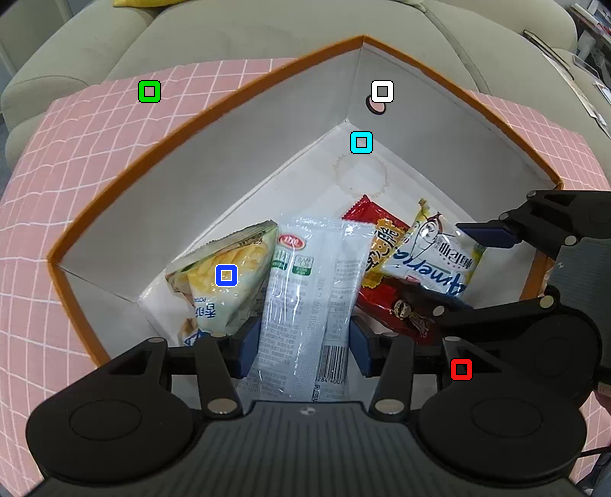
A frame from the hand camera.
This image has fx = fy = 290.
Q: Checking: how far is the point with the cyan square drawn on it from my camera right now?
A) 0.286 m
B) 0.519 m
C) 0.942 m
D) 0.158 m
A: A) 0.286 m
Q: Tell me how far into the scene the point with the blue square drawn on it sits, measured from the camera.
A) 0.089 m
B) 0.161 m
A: B) 0.161 m
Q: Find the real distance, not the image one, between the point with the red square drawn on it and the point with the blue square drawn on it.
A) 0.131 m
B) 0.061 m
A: A) 0.131 m
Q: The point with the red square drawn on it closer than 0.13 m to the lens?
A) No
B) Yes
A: B) Yes
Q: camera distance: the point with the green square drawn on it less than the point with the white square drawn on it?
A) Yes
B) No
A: B) No
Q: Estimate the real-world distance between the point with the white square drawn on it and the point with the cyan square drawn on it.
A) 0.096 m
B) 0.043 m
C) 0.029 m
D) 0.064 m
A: D) 0.064 m
